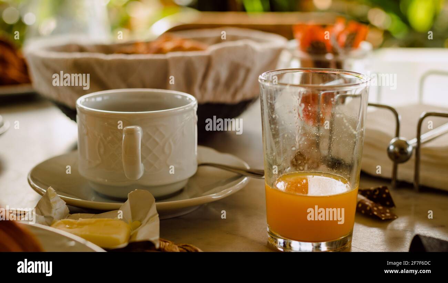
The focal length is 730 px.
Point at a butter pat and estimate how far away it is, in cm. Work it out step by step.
Position in the image: (97, 230)
Opposite edges: (52, 224), (129, 235)
Size in pixels = √((129 - 52)² + (235 - 224)²) = 78 px
Actual size ≈ 4.5 cm
Distance = focal length · actual size / size in pixels = 730 · 4.5 / 78 = 42.1 cm
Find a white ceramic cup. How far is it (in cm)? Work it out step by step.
Position in the image: (137, 140)
Opposite edges: (78, 139), (196, 140)
Size in pixels = √((196 - 78)² + (140 - 139)²) = 118 px
Actual size ≈ 7.8 cm
Distance = focal length · actual size / size in pixels = 730 · 7.8 / 118 = 48.3 cm
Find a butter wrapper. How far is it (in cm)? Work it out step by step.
Position in the image: (125, 213)
Opposite edges: (35, 207), (159, 220)
Size in pixels = √((159 - 35)² + (220 - 207)²) = 125 px
Actual size ≈ 7.5 cm
Distance = focal length · actual size / size in pixels = 730 · 7.5 / 125 = 43.8 cm
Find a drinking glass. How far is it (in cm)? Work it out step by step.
Position in the image: (312, 155)
Opposite edges: (309, 250), (315, 68)
Size in pixels = √((315 - 309)² + (250 - 68)²) = 182 px
Actual size ≈ 10.9 cm
Distance = focal length · actual size / size in pixels = 730 · 10.9 / 182 = 43.7 cm
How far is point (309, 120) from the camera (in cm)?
43.8
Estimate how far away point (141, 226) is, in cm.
42.7
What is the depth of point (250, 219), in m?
0.492
